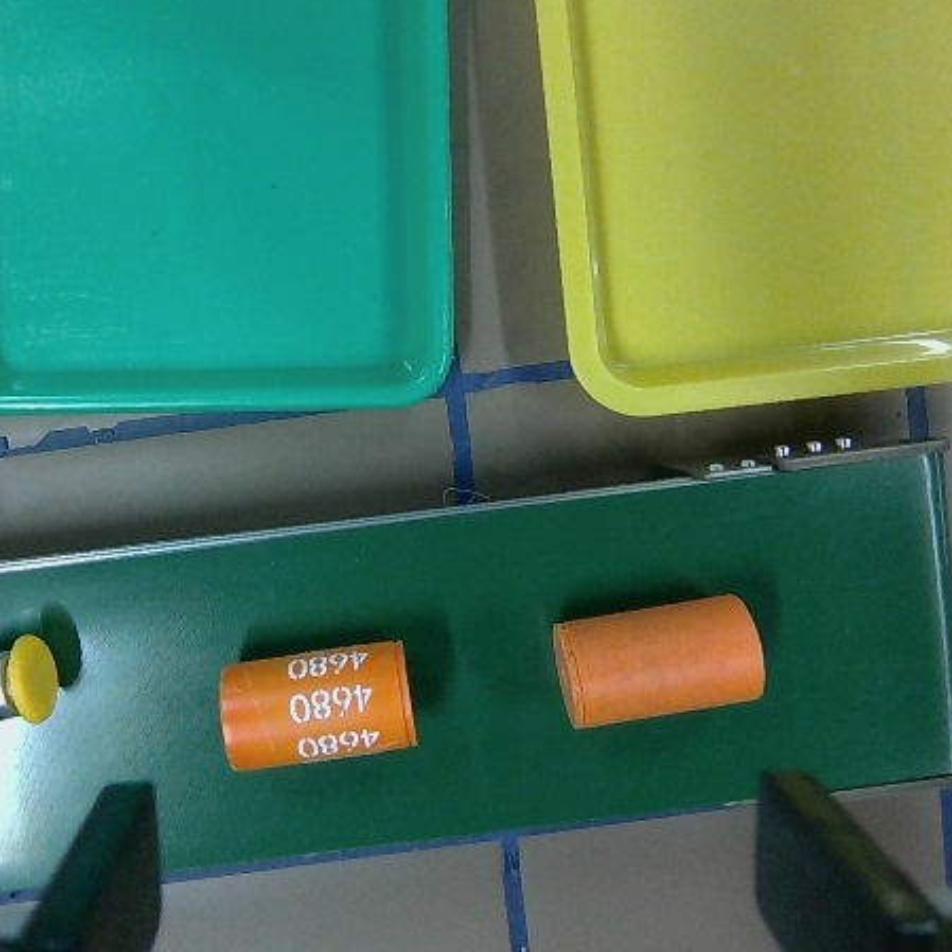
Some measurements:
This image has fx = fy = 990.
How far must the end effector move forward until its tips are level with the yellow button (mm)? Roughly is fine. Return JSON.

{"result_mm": 274}

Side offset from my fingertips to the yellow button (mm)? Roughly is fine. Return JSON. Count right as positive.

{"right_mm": -168}

